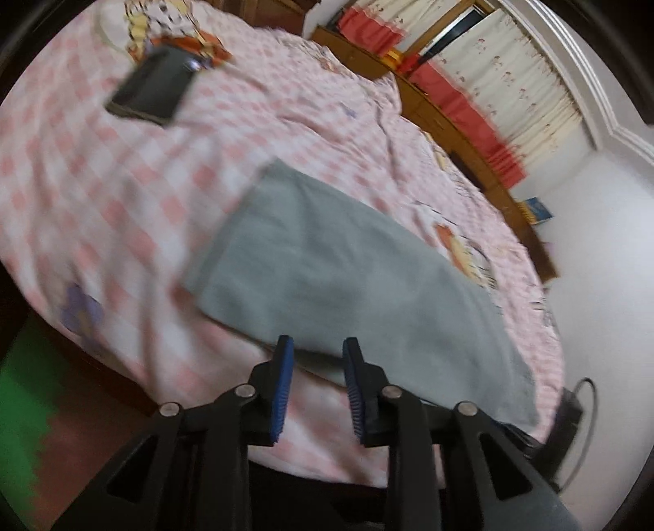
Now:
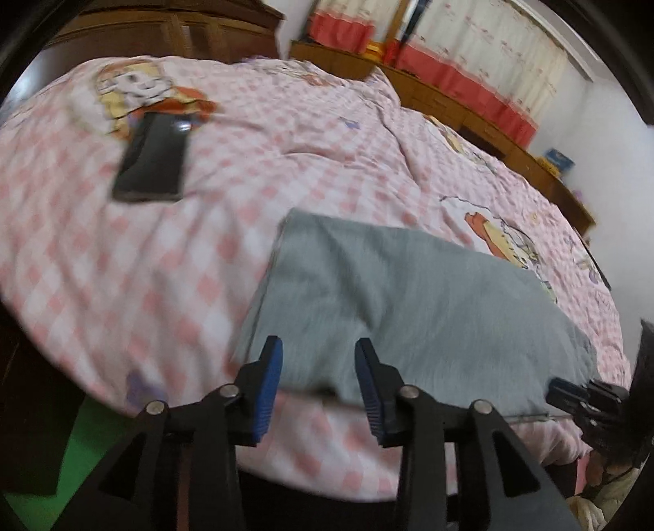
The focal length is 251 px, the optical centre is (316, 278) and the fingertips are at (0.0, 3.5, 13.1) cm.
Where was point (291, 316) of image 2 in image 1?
[253, 256]
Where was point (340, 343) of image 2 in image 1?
[297, 294]
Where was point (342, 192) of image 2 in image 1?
[325, 165]
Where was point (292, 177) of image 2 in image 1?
[282, 136]
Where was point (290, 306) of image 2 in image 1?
[254, 246]
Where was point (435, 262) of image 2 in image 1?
[399, 247]
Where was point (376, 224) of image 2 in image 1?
[351, 196]
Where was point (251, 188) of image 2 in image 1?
[242, 132]
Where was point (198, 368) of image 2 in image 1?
[142, 287]
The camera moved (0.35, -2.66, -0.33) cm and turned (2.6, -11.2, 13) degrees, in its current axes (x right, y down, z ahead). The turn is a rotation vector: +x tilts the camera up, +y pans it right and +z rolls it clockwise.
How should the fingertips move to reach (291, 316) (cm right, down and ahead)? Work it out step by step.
In image 1: (253, 256)
Lens distortion: small
Corrected for the turn = (253, 256) rotated by (-2.6, 11.2, -13) degrees = (301, 277)
Parallax in y = 277 − 316 = -39 px
Pixels from centre = 277 − 278 = -1 px
Depth = (focal length × move down − pixels from centre × move ahead) ÷ parallax = (251 × (-2.66) − (-1) × (-0.33)) ÷ (-39) = (-667.66 − 0.33) ÷ (-39) = -667.99 ÷ (-39) = 17.1 cm
Right of the camera = (x − centre x) × depth ÷ focal length = (291 − 316) × 17.1 ÷ 251 = -1.7 cm
Down from the camera = (y − centre y) × depth ÷ focal length = (316 − 278) × 17.1 ÷ 251 = 2.6 cm
From the fingertips = (right, down, depth) − fingertips = (-1.7, 2.6, 17.1) − (0.0, 3.5, 13.1) = (-1.7, -0.9, 4.0) cm
Between the fingers? no
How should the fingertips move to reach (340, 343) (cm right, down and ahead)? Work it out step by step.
In image 1: (297, 294)
Lens distortion: small
Corrected for the turn = (297, 294) rotated by (-2.6, 11.2, -13) degrees = (351, 304)
Parallax in y = 304 − 343 = -39 px
Pixels from centre = 304 − 278 = 26 px
Depth = (focal length × move down − pixels from centre × move ahead) ÷ parallax = (251 × (-2.66) − 26 × (-0.33)) ÷ (-39) = (-667.66 − (-8.58)) ÷ (-39) = -659.08 ÷ (-39) = 16.9 cm
Right of the camera = (x − centre x) × depth ÷ focal length = (340 − 316) × 16.9 ÷ 251 = 1.6 cm
Down from the camera = (y − centre y) × depth ÷ focal length = (343 − 278) × 16.9 ÷ 251 = 4.4 cm
From the fingertips = (right, down, depth) − fingertips = (1.6, 4.4, 16.9) − (0.0, 3.5, 13.1) = (1.6, 0.9, 3.8) cm
Between the fingers? no
